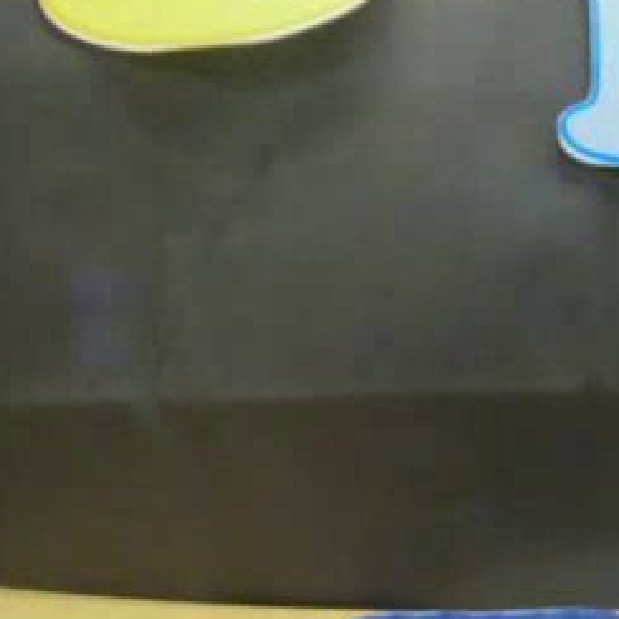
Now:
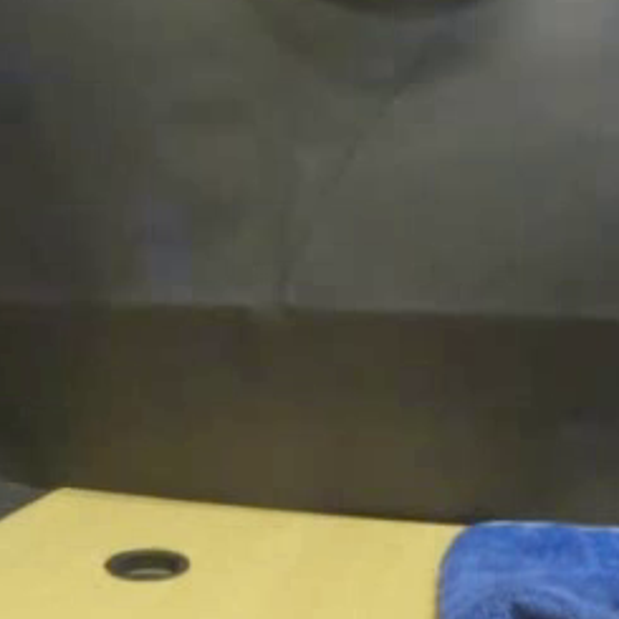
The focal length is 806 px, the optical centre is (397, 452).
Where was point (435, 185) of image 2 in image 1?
[307, 261]
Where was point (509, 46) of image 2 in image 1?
[382, 106]
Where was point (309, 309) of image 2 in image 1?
[187, 397]
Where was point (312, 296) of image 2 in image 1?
[189, 384]
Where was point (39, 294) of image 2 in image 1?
out of view
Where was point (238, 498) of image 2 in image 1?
[136, 591]
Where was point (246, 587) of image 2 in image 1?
out of view
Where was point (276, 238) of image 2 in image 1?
[149, 326]
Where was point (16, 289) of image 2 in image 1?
out of view
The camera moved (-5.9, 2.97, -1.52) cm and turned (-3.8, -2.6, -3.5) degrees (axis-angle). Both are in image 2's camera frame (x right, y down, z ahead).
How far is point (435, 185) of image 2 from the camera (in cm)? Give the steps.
In image 1: (307, 261)
Lens distortion: too large to triangulate
Depth by eye ≈ 58.8 cm
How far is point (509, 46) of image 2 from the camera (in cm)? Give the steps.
In image 1: (382, 106)
Lens distortion: too large to triangulate
Depth by eye ≈ 56.2 cm
